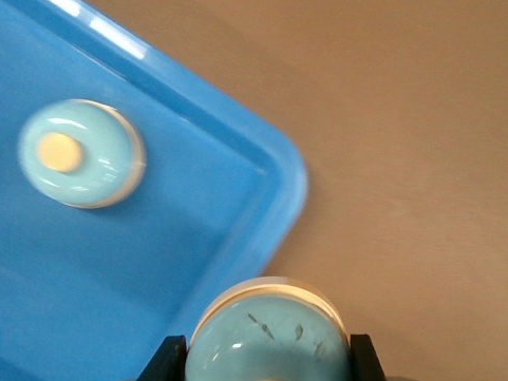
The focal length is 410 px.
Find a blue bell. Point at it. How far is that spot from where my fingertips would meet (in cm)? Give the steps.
Where the fingertips would meet: pixel (267, 352), depth ≈ 16.4 cm
Blue bell: pixel (268, 365), depth ≈ 12.2 cm
Ahead = object depth − fingertip depth = 12.2 − 16.4 = -4.2 cm
Right of the fingertips ≈ 0.3 cm
Down from the fingertips ≈ -1.1 cm
Total distance = √(ahead² + right² + down²) = √((-4.2)² + 0.3² + (-1.1)²) = 4.4 cm
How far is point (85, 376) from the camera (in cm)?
26.1
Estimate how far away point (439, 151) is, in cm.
27.2
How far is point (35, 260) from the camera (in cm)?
25.3
